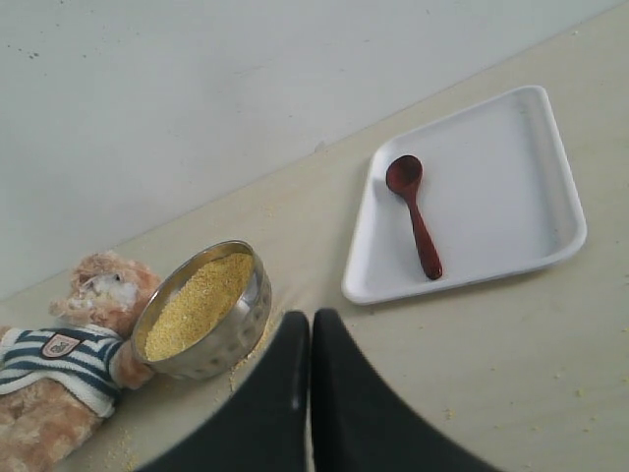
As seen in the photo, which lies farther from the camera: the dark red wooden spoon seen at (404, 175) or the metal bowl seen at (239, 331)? dark red wooden spoon
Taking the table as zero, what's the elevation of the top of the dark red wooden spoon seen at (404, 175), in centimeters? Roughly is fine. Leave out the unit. 2
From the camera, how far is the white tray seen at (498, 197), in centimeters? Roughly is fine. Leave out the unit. 42
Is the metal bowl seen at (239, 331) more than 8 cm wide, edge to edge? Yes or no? yes
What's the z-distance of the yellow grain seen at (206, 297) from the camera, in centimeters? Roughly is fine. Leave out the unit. 48
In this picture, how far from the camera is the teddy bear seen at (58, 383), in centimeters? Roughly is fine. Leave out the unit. 44
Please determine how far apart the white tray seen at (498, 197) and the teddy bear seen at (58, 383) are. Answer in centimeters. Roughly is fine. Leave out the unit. 43
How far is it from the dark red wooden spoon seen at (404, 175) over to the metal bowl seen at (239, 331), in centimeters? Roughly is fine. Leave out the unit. 24
